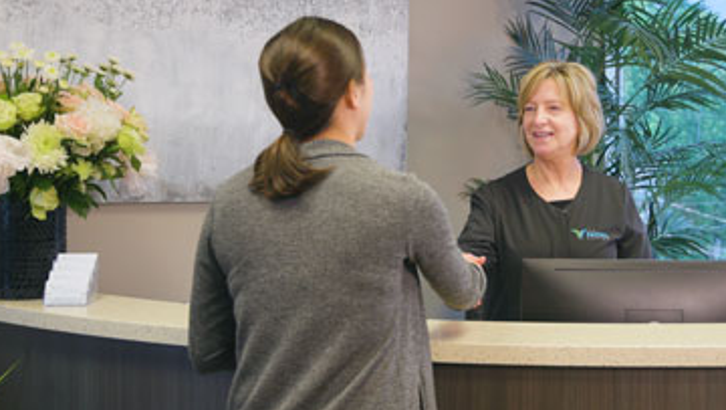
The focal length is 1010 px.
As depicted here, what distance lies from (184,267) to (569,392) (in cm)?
204

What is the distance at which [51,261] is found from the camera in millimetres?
2633

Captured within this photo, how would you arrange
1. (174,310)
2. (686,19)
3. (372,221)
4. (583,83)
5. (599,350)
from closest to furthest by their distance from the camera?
(372,221), (599,350), (174,310), (583,83), (686,19)

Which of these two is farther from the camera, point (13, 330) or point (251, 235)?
point (13, 330)

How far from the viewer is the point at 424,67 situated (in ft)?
14.1

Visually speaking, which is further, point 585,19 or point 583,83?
point 585,19

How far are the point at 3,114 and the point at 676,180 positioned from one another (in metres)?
2.78

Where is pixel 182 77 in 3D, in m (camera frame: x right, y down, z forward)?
(-0.60, -0.42, 3.40)

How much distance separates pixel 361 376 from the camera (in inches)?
57.0

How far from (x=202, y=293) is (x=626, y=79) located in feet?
12.6

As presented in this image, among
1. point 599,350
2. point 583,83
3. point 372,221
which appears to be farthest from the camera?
point 583,83

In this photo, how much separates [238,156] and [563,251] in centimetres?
134

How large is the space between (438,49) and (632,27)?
83 centimetres

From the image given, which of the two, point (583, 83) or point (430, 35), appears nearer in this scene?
point (583, 83)

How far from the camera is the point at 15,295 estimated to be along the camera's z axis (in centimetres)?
257

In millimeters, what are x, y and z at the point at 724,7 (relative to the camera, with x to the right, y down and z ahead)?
(1703, -930, 4614)

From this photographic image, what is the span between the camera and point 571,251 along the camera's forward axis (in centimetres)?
267

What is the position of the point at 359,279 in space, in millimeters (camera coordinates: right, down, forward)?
(-4, 105, 1431)

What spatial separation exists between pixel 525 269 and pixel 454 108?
245 cm

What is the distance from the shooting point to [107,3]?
10.6 feet

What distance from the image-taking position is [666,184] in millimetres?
4174

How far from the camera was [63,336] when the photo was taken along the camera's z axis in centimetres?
227

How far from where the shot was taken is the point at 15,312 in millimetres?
2366
